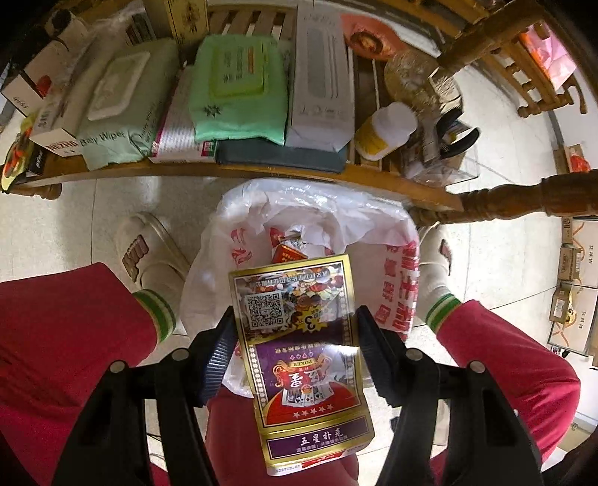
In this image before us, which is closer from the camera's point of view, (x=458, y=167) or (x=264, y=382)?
(x=264, y=382)

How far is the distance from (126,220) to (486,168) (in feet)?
3.327

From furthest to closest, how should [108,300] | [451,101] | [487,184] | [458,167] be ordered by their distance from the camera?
1. [487,184]
2. [451,101]
3. [458,167]
4. [108,300]

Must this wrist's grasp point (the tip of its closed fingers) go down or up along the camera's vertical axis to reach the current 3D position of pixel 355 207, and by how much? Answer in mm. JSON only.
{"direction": "up", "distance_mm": 78}

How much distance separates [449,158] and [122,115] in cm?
39.6

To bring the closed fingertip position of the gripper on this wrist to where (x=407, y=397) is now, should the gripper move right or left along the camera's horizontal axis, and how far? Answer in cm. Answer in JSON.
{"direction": "right", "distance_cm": 3.5}

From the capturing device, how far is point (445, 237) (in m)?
0.440

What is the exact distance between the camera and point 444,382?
61mm

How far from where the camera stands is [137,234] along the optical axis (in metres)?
0.332

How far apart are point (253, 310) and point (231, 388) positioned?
17.2cm

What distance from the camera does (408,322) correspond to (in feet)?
0.808

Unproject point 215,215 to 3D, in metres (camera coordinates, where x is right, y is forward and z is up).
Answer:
(-0.075, 0.201, 0.033)

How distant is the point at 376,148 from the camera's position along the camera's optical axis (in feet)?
0.797

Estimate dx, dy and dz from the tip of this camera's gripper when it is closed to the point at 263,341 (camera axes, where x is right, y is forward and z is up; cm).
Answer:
(-1.6, -2.9, -0.8)

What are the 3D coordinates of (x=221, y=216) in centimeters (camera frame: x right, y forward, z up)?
(-6.9, 20.1, 3.2)

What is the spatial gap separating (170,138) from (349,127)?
20.3cm

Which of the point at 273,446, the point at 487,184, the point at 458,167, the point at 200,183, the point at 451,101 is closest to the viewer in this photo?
the point at 273,446

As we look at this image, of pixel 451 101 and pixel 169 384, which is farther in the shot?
pixel 451 101

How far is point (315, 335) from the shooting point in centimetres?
10.4

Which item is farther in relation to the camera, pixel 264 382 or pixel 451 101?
pixel 451 101

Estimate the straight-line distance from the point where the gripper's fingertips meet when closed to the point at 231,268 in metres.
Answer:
0.131

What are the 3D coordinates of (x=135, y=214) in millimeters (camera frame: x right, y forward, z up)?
(-317, 363, 73)

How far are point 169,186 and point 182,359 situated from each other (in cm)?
42.4

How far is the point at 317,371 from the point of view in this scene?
102mm

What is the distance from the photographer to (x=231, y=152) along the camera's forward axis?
234 millimetres

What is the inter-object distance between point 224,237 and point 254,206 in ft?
0.137

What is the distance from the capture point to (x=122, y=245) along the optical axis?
1.090 ft
